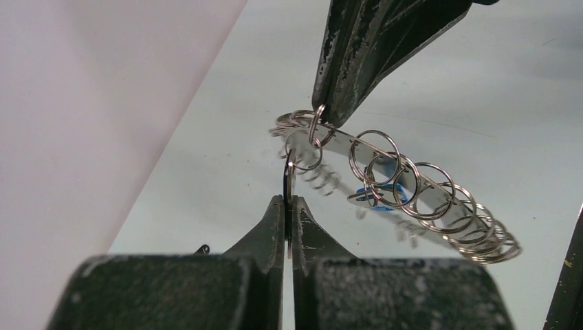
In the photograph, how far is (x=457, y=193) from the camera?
0.376 metres

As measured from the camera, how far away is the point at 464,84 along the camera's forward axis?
1.368 feet

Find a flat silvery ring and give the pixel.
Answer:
(440,199)

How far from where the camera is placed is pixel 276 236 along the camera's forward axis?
9.2 cm

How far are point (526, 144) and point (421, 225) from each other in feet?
0.522

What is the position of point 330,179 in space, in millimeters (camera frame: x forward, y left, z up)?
(455, -56, -21)

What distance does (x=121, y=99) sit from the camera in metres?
0.583

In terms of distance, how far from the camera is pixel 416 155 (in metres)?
0.412

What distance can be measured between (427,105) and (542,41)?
161 mm

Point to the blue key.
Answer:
[385, 199]

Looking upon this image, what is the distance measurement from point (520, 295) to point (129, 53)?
71.3 centimetres

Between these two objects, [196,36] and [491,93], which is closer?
[491,93]

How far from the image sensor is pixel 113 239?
2.139ft

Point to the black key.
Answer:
(286,180)

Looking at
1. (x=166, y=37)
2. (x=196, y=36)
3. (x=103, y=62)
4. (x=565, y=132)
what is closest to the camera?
(x=565, y=132)

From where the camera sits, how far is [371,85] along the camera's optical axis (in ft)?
0.404

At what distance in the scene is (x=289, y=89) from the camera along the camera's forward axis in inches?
22.36

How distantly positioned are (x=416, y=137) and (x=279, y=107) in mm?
257

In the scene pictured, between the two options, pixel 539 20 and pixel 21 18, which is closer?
pixel 539 20

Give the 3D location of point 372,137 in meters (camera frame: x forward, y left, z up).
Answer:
(0.452, -0.121, 0.043)
